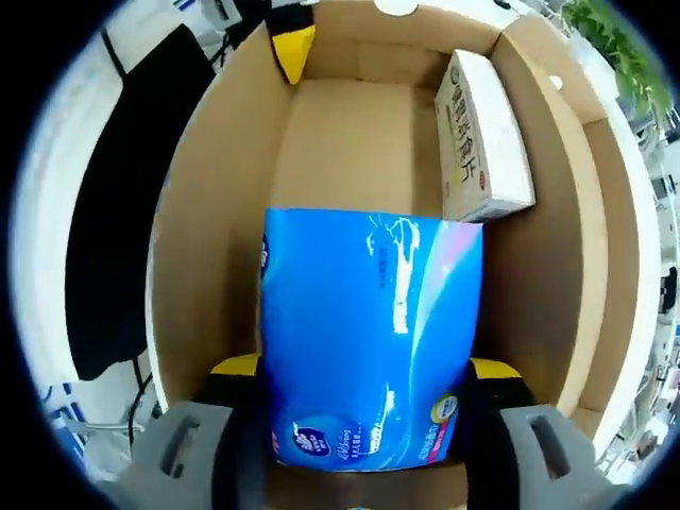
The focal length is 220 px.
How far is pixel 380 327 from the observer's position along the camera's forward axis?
0.083 meters

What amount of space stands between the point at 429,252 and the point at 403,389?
0.058 m

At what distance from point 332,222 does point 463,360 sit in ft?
0.267

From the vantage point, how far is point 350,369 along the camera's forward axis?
0.268 ft

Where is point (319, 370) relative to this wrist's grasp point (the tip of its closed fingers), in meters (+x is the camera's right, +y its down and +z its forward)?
(-0.026, -0.011, -0.046)

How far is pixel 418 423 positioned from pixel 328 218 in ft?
0.325

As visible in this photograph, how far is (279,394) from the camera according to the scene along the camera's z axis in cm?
8.0

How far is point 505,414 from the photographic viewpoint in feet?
0.170

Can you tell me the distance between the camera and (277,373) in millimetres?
81

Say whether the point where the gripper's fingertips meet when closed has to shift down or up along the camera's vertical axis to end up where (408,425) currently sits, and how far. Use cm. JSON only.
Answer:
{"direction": "down", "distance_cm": 2.0}

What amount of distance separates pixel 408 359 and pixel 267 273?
0.066 metres

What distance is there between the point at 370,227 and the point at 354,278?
20mm

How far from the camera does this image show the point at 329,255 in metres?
0.084

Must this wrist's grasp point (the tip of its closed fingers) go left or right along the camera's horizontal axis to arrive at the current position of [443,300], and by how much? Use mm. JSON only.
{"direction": "right", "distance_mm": 23}

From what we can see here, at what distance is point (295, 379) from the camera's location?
0.081m

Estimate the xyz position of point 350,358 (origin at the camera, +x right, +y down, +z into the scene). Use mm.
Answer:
(-3, 39, 82)

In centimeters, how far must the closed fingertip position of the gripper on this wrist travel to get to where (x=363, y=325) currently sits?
5.5

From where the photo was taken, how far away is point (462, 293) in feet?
0.279

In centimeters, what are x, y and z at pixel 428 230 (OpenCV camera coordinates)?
(2.8, -1.2, 8.5)

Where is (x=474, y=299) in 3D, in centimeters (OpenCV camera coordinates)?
(5.0, 1.7, 8.5)

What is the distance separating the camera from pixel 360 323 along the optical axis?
0.083 m

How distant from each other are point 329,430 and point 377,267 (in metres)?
0.077
